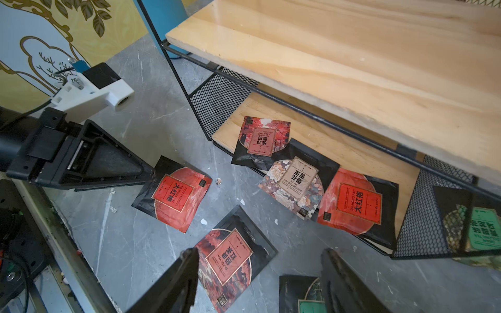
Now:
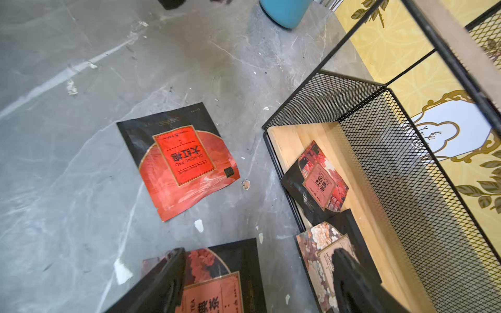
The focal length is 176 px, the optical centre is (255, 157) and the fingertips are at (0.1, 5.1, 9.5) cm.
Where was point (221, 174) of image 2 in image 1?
[198, 188]
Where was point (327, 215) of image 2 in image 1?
[275, 156]
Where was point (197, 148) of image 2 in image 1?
[177, 184]
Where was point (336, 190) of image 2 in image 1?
[277, 134]
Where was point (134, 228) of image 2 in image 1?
[174, 245]
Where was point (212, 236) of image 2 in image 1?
[213, 222]
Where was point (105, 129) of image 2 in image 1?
[136, 214]
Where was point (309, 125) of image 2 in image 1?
[238, 108]
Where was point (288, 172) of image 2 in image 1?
[235, 153]
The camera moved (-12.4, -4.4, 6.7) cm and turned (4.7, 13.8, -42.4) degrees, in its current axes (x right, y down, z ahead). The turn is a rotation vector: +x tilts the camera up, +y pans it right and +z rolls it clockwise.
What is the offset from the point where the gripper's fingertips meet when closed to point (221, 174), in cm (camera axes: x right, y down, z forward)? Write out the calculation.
In image 1: (198, 188)
Lens distortion: small
Corrected for the turn = (198, 188) rotated by (-4.7, -13.8, 42.4) degrees = (137, 137)
Shift in x = 137 - 221 = -84 px
Pixels from centre = 137 - 255 = -118 px
Depth = (focal length × move right - pixels from centre × move ahead) / shift = (176 × (-12.4) - (-118) × 6.7) / (-84) = (-2182.4 - (-790.6)) / (-84) = -1391.8 / (-84) = 16.6 cm
Right of the camera = (x - centre x) × depth / focal length = (221 - 255) × 16.6 / 176 = -3.2 cm
Down from the camera = (y - centre y) × depth / focal length = (174 - 157) × 16.6 / 176 = 1.6 cm
From the fingertips = (right, down, depth) - fingertips = (-3.2, 1.6, 16.6) - (0.1, 5.1, 9.5) = (-3.3, -3.5, 7.1) cm
Between the fingers? no
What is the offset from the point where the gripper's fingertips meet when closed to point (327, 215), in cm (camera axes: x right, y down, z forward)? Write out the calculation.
In image 1: (275, 156)
Lens distortion: small
Corrected for the turn = (275, 156) rotated by (-4.7, -13.8, 42.4) degrees = (226, 168)
Shift in x = 226 - 327 = -101 px
Pixels from centre = 226 - 255 = -29 px
Depth = (focal length × move right - pixels from centre × move ahead) / shift = (176 × (-12.4) - (-29) × 6.7) / (-101) = (-2182.4 - (-194.3)) / (-101) = -1988.1 / (-101) = 19.7 cm
Right of the camera ≈ 8.0 cm
Down from the camera ≈ 6.0 cm
From the fingertips = (right, down, depth) - fingertips = (8.0, 6.0, 19.7) - (0.1, 5.1, 9.5) = (7.9, 0.9, 10.2) cm
Between the fingers? no
